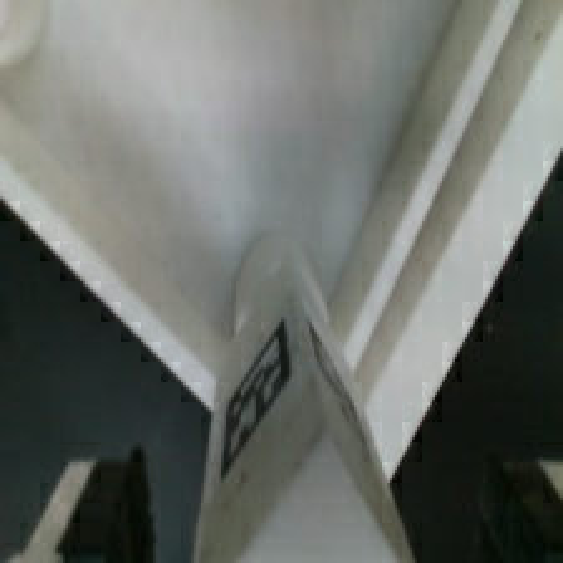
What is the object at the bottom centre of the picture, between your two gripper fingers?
It is a pale leg-like post with black-and-white square markers on its sides.
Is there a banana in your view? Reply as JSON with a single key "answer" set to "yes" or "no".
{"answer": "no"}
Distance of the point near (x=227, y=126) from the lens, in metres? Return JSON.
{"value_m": 0.15}
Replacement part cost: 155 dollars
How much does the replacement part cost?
The replacement part costs 155 dollars.
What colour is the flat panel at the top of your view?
The panel is white or light grey.
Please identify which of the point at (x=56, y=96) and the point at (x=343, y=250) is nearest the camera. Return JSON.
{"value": "point at (x=56, y=96)"}
